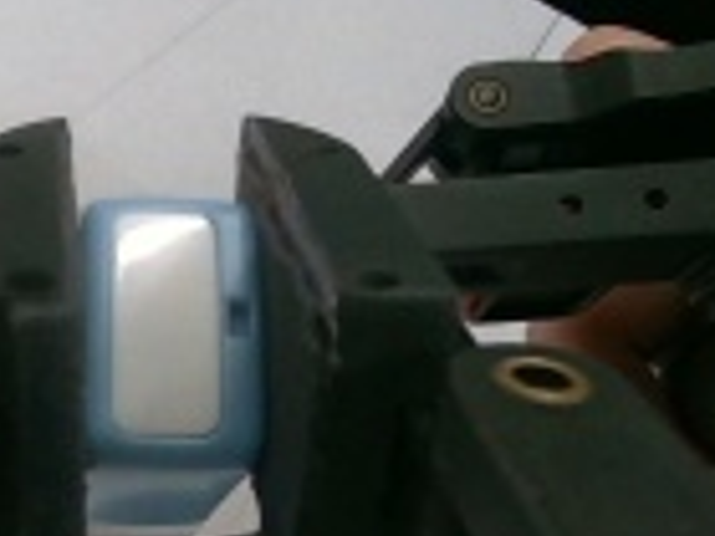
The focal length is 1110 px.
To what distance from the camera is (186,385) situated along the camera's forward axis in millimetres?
96

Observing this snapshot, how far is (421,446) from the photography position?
0.281ft

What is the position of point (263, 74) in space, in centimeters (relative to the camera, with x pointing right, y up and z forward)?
(-3.0, 5.9, 34.7)

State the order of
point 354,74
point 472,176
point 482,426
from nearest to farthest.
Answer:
point 482,426 < point 472,176 < point 354,74

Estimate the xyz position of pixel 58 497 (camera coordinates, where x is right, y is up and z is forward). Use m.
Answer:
(-0.023, -0.018, 0.083)

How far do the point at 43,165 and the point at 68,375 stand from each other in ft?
0.090

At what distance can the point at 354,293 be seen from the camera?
0.083 metres

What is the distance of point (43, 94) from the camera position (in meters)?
0.287

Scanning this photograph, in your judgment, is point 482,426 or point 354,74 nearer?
point 482,426

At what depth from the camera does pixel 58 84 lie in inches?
11.57

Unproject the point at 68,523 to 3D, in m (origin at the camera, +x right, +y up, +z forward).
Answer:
(-0.023, -0.020, 0.084)

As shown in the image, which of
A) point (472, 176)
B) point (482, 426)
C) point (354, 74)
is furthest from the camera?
point (354, 74)

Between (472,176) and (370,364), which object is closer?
(370,364)

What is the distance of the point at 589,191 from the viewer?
151 mm

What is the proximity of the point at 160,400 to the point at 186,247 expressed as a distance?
0.014 metres

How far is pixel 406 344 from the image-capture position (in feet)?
0.277

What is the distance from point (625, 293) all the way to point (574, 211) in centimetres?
2.9

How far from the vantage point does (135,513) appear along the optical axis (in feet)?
0.336

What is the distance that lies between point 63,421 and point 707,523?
0.043 metres

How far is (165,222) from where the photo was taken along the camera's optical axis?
10.0cm

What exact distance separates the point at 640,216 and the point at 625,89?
0.016 m

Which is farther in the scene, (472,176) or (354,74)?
(354,74)
